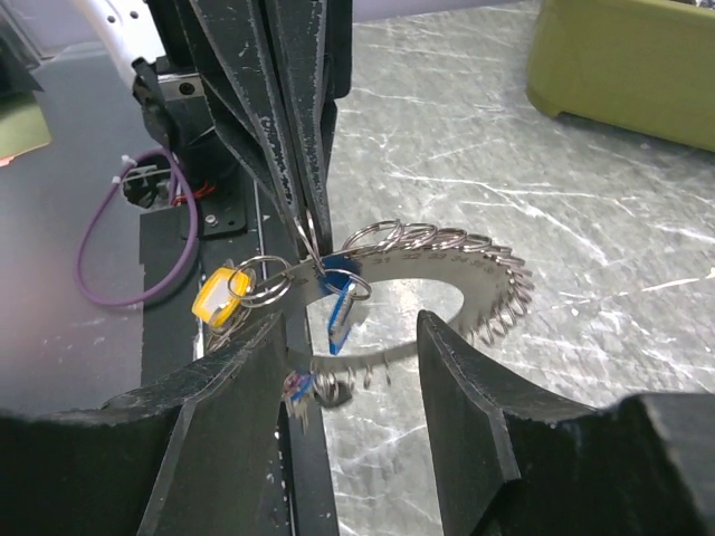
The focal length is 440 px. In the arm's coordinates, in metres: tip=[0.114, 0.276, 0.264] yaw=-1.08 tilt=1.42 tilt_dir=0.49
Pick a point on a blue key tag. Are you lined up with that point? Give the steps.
Blue key tag: pixel (339, 324)
Spot straight below the gripper: (368, 446)
Offset right in the image ≈ -0.004 m
Offset up in the image ≈ 0.002 m
Image right, in the arm's axes = (cos(yaw), sin(yaw)) = (cos(-1.08), sin(-1.08)) = (0.471, -0.882)
Image up, in the arm's axes = (-sin(yaw), cos(yaw)) = (0.882, 0.471)
Move = offset right * image right + offset up * image up = -0.004 * (0.471, -0.882) + 0.002 * (0.882, 0.471) = (0.000, 0.004) m
New position = tip + move = (0.114, 0.276) + (0.000, 0.004) = (0.114, 0.280) m
Distance to move = sqrt(0.000^2 + 0.004^2) = 0.004 m
Lined up (within 0.02 m)? 0.004 < 0.02, so yes
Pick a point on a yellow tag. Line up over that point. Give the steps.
Yellow tag: pixel (215, 306)
Spot straight below the gripper: (368, 446)
Offset right in the image ≈ -0.049 m
Offset up in the image ≈ 0.007 m
Image right, in the arm's axes = (cos(yaw), sin(yaw)) = (cos(-1.08), sin(-1.08)) = (0.471, -0.882)
Image up, in the arm's axes = (-sin(yaw), cos(yaw)) = (0.882, 0.471)
Move = offset right * image right + offset up * image up = -0.049 * (0.471, -0.882) + 0.007 * (0.882, 0.471) = (-0.017, 0.047) m
New position = tip + move = (0.114, 0.276) + (-0.017, 0.047) = (0.097, 0.323) m
Distance to move = sqrt((-0.017)^2 + 0.047^2) = 0.050 m
Lined up already (within 0.02 m)? 0.050 >= 0.02, so no
